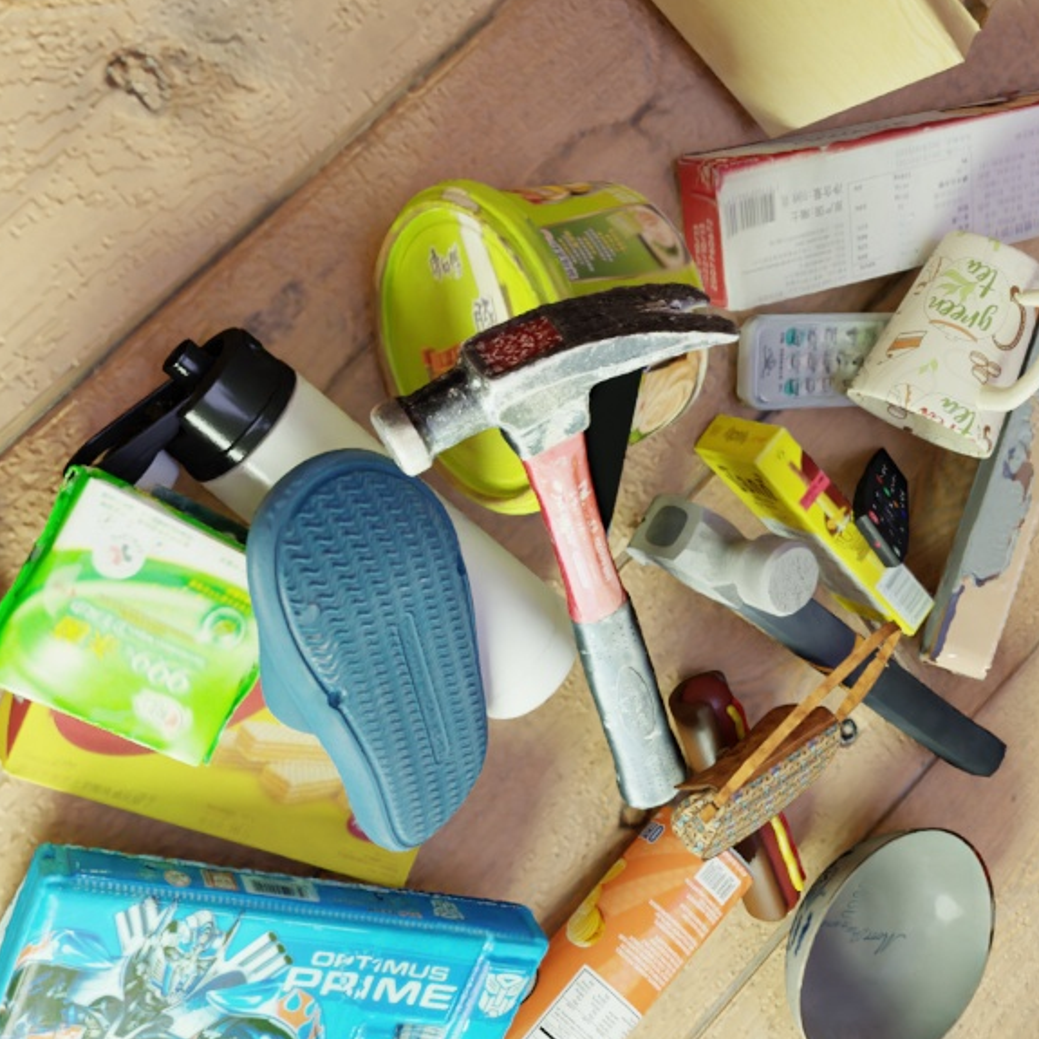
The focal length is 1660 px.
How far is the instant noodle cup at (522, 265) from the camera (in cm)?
74.0
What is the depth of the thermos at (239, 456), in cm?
75.0
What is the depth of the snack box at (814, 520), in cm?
88.3
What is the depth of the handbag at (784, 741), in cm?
79.0
